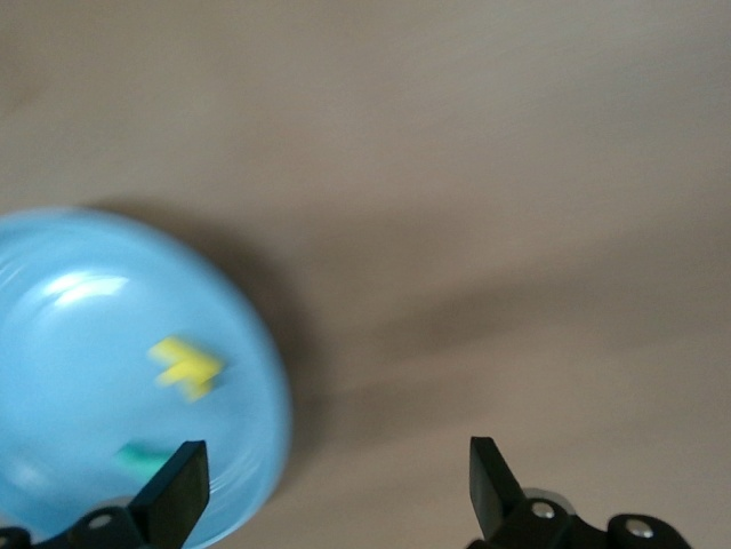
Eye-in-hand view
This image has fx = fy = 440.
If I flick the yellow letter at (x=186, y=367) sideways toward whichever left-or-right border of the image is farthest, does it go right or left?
right

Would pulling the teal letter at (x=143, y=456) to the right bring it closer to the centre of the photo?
yes

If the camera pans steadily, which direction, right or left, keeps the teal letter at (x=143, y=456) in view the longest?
left

